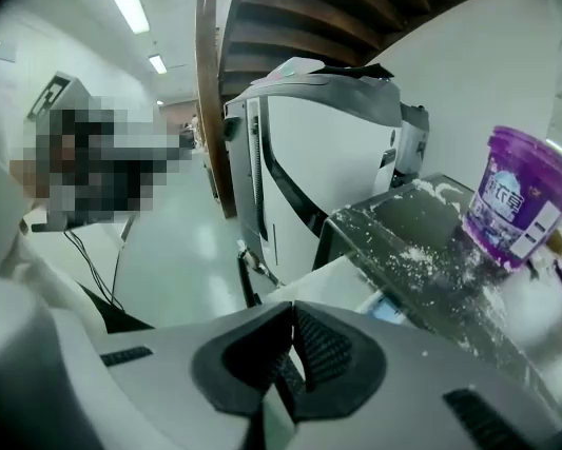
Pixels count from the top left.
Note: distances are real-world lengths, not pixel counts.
How distant is point column 259, row 195 from point column 383, row 237? 48.5cm
How distant is point column 207, row 291 from point column 369, row 239? 111.1cm
How distant is point column 205, row 276 from point column 335, row 95? 123.4cm
Which is closest to the camera between point column 369, row 239 and point column 259, row 195? point column 369, row 239
Checking: how far is point column 205, row 276 from my camera right now? 107.6cm
How far off is point column 335, row 95 from whoever took this picture? 27.8cm
